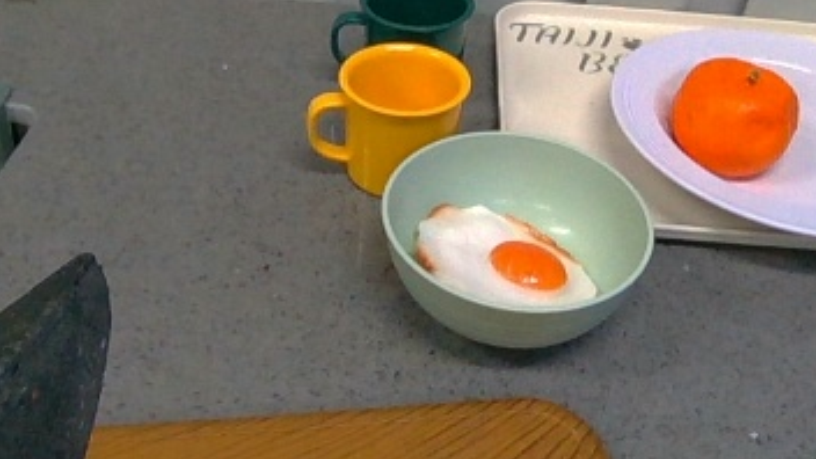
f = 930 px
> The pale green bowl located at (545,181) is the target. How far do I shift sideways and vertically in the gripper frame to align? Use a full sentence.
To center the pale green bowl located at (545,181) on the tool axis, the gripper moves 7.0 cm right and 22.0 cm down.
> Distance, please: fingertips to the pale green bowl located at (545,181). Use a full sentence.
The gap from the gripper tips to the pale green bowl located at (545,181) is around 41.9 cm.
